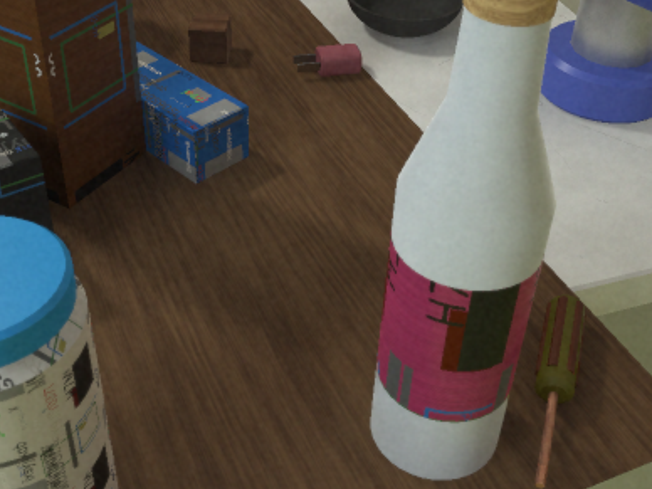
Find the real distance, not the image one, between the screwdriver at pixel (558,367) and the plug at pixel (331,61).

315 mm

Which object lies further away from the lens, the screwdriver at pixel (558,367) or the spot at pixel (36,367)?

the screwdriver at pixel (558,367)

I need the actual distance from the spot at pixel (474,291) to the bottle at pixel (471,226), not the on-screen one.

29 mm

what is distance of the bottle at pixel (471,226) to the camera

324 mm

Give an estimate of the distance between the spot at pixel (81,451) and the spot at pixel (24,34).

245 mm

For this photo, is the spot at pixel (91,110) or the plug at pixel (331,61) closer to the camera?

the spot at pixel (91,110)

Tell me how far it is between the spot at pixel (36,367) and the spot at pixel (91,110).

267 mm

